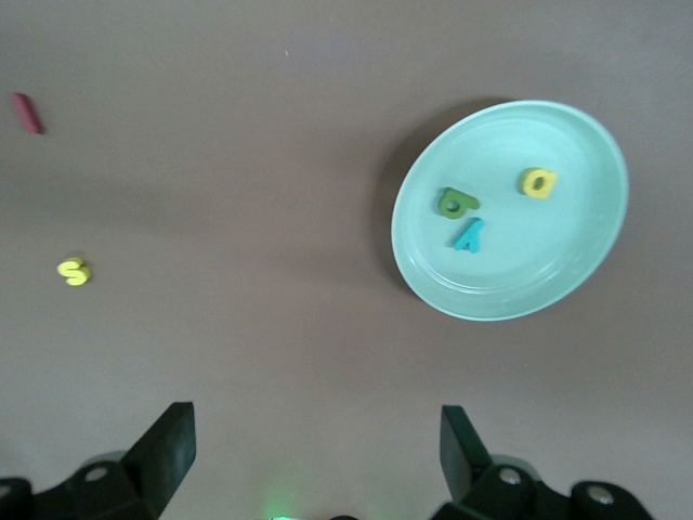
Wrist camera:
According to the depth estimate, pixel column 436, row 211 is 14.4 inches from the camera.
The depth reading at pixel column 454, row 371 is 18.2 inches.
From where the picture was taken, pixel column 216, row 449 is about 20.0 inches away.
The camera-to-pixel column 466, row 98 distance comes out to 12.9 inches.
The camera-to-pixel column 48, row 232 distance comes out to 14.4 inches.
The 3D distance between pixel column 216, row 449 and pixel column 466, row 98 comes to 18.6 inches.
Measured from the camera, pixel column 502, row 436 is 20.3 inches away.
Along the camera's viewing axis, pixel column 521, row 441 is 20.6 inches out.
